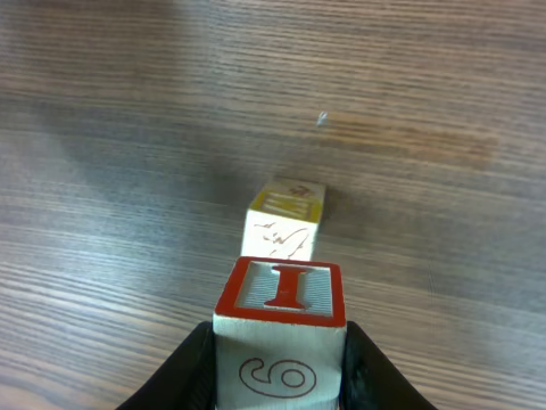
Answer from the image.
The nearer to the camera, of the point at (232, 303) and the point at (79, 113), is the point at (232, 303).
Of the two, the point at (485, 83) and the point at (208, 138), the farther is the point at (208, 138).
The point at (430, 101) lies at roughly 7 inches from the camera.
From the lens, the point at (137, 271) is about 10 inches away.
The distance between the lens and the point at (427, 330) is 9 inches.
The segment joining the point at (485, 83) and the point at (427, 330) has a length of 6 inches.
